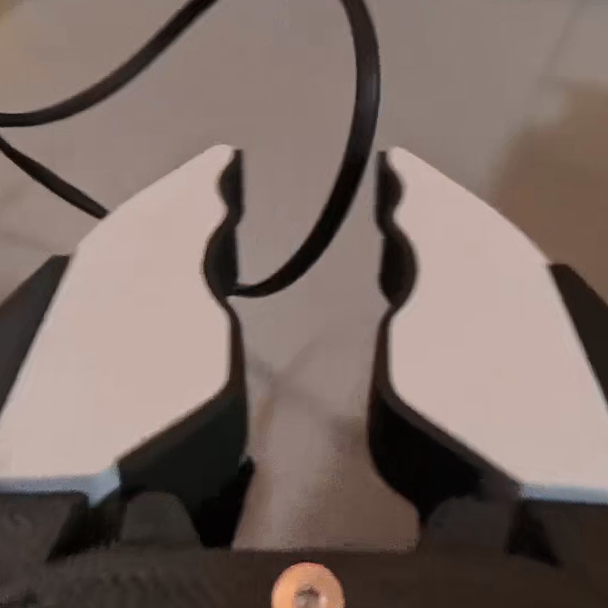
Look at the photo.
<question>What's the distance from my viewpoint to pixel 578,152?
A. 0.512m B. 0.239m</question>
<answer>B</answer>
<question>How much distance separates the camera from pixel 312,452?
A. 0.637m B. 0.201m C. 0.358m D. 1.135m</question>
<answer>B</answer>
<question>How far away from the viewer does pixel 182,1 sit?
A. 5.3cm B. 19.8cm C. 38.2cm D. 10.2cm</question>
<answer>C</answer>
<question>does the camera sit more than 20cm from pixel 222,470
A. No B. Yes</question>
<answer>A</answer>
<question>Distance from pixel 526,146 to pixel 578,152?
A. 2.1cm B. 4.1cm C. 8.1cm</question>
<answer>A</answer>
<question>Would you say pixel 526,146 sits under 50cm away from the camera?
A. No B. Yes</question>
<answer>B</answer>
